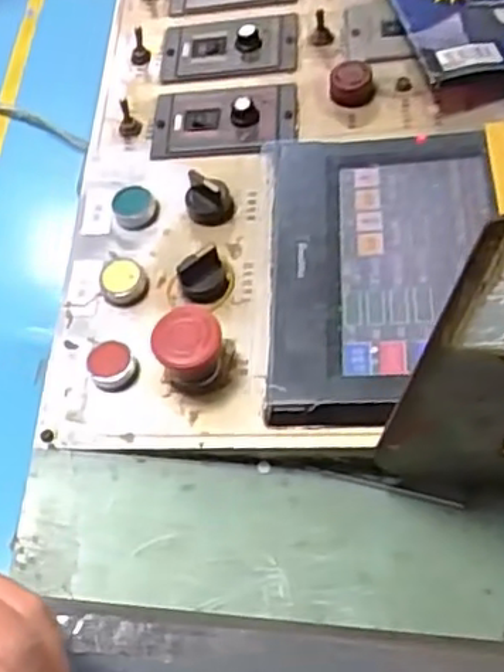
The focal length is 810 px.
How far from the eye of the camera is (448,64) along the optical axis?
532mm

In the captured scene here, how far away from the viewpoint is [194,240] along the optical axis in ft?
1.72

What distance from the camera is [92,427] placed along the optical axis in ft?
1.49

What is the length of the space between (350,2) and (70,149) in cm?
129.0

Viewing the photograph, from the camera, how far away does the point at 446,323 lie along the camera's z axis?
0.32 metres

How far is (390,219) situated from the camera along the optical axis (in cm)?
49.3

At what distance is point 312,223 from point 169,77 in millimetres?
187

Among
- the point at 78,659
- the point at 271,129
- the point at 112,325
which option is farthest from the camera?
the point at 271,129

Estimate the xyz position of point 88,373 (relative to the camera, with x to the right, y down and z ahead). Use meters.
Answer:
(-0.097, 0.022, 0.470)

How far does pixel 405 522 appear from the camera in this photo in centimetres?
44.5

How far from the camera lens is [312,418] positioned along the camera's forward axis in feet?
1.44

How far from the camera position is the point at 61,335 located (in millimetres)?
488

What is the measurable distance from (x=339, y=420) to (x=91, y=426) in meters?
0.14

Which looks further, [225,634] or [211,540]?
[211,540]

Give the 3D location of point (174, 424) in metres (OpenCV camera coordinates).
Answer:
(-0.044, 0.050, 0.450)

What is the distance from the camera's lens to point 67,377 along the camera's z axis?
18.68 inches

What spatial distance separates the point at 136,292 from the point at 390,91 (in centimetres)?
22.3

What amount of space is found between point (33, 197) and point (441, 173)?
1425mm

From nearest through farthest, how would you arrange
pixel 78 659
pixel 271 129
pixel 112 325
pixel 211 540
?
pixel 78 659 → pixel 211 540 → pixel 112 325 → pixel 271 129

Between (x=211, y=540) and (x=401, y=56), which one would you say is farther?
(x=401, y=56)

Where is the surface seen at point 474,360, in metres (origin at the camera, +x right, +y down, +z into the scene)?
(0.088, 0.010, 0.331)

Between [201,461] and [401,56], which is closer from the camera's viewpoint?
[201,461]

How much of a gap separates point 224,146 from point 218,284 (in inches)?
4.45
